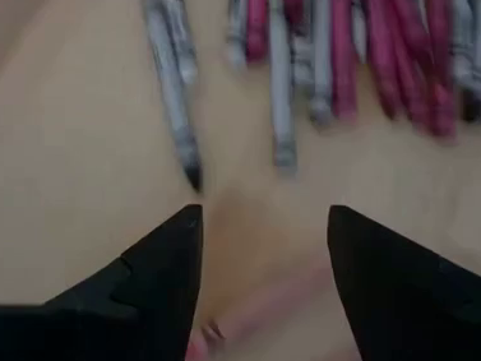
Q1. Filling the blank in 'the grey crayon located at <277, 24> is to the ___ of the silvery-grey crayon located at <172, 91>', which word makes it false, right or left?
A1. Left.

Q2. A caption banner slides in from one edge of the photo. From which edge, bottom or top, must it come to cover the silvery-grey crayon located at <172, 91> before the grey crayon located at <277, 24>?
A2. Bottom.

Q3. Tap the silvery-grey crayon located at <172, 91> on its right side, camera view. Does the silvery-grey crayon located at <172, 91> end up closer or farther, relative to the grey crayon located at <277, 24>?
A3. Farther.

